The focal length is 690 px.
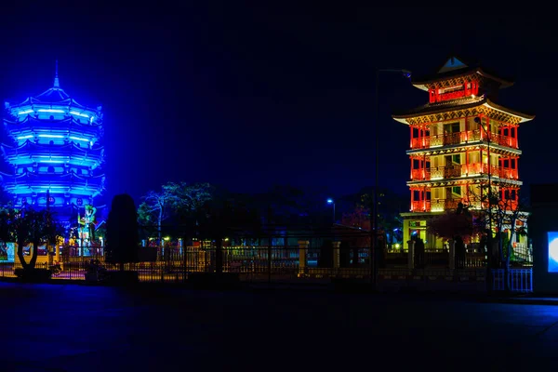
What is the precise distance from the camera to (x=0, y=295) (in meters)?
25.3

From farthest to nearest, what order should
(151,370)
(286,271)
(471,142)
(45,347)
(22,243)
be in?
1. (471,142)
2. (22,243)
3. (286,271)
4. (45,347)
5. (151,370)

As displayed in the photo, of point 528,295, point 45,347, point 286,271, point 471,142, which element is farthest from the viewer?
point 471,142

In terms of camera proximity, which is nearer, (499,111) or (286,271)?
(286,271)

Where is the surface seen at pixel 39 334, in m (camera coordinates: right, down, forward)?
(-4.75, 2.94, 13.62)

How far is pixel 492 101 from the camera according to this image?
60.0 meters

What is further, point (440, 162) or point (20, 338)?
point (440, 162)

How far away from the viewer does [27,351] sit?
11.5 m

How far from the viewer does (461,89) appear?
206ft

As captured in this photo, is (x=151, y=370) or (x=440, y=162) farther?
(x=440, y=162)

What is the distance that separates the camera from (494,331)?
1434cm

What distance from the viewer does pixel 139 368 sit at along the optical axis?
32.7 feet

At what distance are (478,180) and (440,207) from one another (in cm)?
475

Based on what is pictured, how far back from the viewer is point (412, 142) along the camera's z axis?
6375 centimetres

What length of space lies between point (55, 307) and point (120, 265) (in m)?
14.7

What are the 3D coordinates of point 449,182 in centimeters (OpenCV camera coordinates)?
(1515, -29, 6100)

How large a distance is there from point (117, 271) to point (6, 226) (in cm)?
1044

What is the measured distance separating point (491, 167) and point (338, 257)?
28652mm

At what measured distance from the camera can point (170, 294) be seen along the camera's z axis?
1014 inches

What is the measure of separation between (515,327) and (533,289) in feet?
40.2

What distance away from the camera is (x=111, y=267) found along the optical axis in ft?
128

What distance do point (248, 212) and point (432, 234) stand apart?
31680 millimetres

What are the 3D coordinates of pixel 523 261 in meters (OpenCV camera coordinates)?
(15.13, 4.70, 42.59)
